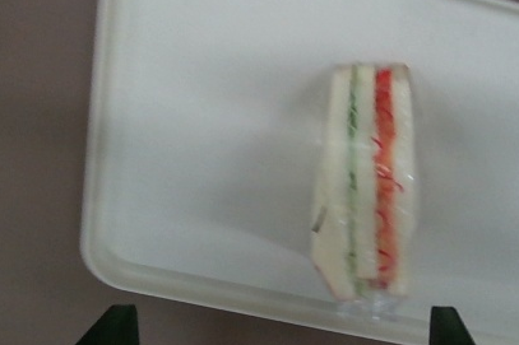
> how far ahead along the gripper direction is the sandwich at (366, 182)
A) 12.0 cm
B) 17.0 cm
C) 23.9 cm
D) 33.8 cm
A)
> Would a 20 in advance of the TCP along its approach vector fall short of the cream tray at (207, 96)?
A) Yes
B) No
B)
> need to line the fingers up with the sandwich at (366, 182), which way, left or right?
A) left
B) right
B)
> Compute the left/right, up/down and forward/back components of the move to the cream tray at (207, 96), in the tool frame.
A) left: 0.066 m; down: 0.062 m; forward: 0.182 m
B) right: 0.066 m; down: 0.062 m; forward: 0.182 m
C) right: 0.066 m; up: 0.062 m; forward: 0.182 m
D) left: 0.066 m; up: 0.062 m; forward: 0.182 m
D)
